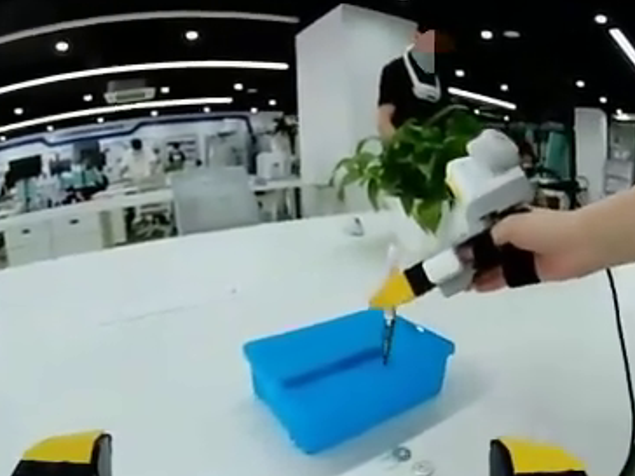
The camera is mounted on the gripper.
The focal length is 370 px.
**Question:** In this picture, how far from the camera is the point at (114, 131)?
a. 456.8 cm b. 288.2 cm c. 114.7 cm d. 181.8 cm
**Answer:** a

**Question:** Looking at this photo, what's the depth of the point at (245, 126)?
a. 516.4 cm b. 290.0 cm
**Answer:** a

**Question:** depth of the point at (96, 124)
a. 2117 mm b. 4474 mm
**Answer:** b

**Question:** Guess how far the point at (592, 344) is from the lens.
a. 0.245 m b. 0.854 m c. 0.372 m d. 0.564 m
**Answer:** c

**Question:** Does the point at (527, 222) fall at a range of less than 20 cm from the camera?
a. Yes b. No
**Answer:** b

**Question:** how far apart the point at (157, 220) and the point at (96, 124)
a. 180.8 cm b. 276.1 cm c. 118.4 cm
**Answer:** a

